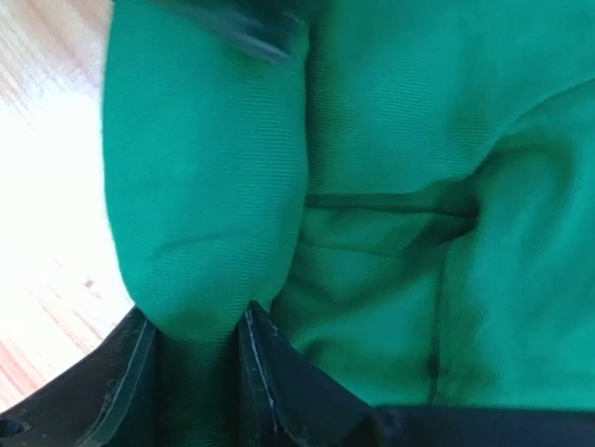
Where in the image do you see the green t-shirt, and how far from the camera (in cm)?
(209,233), 12.1 cm

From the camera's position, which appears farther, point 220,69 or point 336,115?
point 336,115

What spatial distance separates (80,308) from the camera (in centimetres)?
16.5

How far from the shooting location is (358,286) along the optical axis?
5.93 inches

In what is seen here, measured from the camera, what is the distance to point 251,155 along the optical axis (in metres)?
0.123

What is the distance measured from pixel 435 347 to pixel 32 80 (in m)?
0.124

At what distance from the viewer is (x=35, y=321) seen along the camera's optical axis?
0.545ft

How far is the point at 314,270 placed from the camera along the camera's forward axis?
15.1 cm

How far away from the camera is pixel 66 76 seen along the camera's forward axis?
154 millimetres

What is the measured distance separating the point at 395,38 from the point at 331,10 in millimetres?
15

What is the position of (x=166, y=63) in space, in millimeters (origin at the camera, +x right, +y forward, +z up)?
(-27, 120, 32)

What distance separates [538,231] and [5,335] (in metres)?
0.145

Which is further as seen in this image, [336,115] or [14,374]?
[14,374]

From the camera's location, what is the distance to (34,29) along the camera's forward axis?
152 millimetres

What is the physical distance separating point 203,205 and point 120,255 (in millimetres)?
21

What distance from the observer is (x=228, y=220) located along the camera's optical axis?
122 mm

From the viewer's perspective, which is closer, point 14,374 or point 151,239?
point 151,239

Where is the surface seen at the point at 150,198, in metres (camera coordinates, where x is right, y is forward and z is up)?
(-0.030, 0.120, 0.005)
